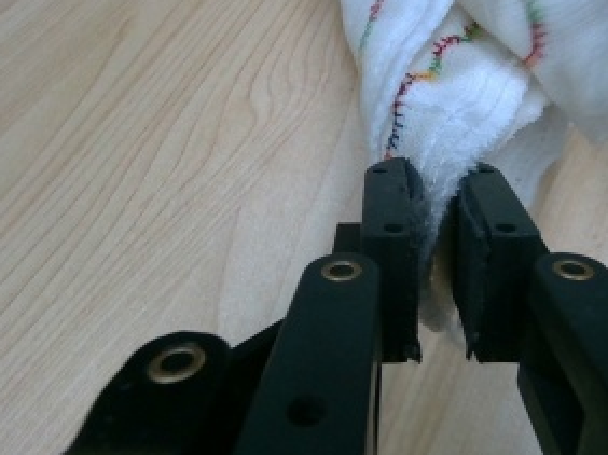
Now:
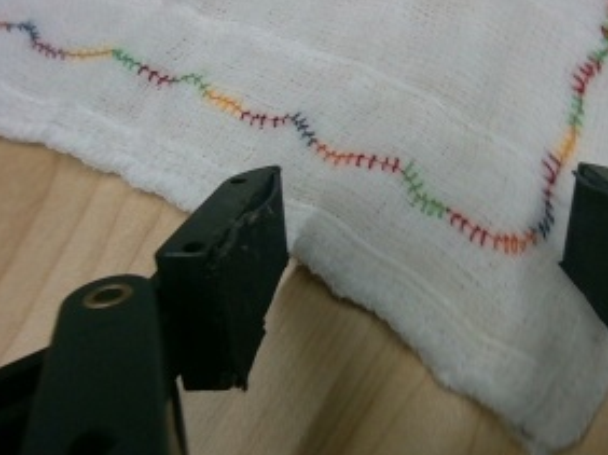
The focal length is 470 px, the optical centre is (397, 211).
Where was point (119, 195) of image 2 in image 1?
hidden
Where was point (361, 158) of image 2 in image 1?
hidden
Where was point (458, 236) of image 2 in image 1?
hidden
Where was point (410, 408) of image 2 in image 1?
out of view
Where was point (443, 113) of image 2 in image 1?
hidden
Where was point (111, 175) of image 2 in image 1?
hidden
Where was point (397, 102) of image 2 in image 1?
hidden
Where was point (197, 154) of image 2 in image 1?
hidden
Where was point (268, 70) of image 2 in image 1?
hidden
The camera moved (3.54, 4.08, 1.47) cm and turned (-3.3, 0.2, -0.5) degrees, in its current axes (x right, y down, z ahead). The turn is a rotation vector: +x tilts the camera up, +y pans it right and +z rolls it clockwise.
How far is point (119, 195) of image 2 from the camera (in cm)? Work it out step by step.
In image 1: hidden, so can't triangulate
Depth ≈ 11.7 cm
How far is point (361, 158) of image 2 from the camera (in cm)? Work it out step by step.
In image 1: hidden, so can't triangulate
Depth ≈ 11.9 cm
